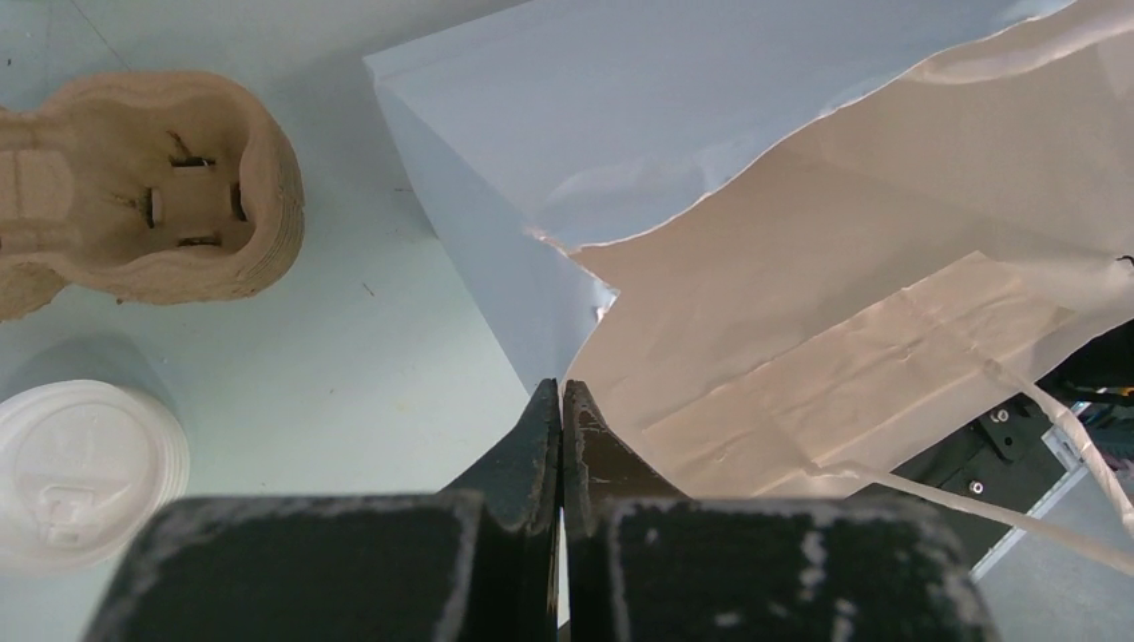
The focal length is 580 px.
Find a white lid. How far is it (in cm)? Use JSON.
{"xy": [92, 440], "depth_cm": 29.3}
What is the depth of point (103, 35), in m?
0.341
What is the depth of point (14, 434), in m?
0.287
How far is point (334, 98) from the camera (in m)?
0.360
